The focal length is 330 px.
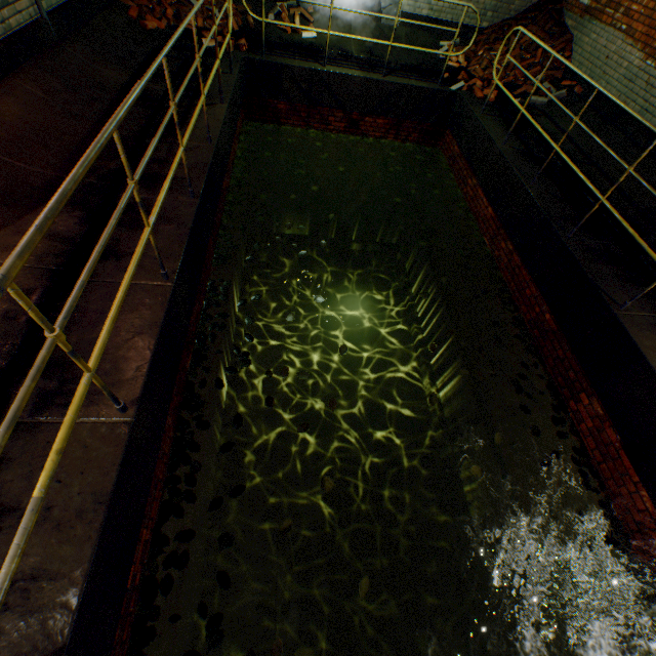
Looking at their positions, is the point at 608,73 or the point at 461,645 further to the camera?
the point at 608,73

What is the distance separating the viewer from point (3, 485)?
1.92 m

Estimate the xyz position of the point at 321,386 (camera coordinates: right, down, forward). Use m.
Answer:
(-0.17, 1.47, 8.16)

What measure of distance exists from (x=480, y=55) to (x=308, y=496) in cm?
1074

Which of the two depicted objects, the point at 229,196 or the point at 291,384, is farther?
the point at 291,384

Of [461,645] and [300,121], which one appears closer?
[461,645]

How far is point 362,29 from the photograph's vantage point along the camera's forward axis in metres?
7.67

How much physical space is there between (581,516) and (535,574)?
1.87 metres

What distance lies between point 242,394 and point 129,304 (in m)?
4.68

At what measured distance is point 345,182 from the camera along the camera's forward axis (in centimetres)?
880

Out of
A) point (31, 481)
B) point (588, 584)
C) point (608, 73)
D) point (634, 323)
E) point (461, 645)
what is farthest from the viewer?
point (608, 73)

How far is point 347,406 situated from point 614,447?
16.8 feet

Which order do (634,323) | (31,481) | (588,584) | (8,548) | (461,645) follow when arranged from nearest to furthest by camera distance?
(8,548)
(31,481)
(634,323)
(588,584)
(461,645)

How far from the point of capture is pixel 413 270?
30.8 ft

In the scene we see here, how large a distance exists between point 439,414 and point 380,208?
590cm

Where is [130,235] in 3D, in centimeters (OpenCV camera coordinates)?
(-194, -91, 323)

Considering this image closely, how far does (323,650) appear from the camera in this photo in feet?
17.7

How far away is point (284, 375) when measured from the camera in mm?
3934

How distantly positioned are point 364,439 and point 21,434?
20.9 ft

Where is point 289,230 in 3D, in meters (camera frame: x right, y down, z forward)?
(-1.17, -2.98, 9.97)

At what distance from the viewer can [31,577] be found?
1717 mm

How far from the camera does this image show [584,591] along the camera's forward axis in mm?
3912

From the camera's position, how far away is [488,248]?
6.04 meters
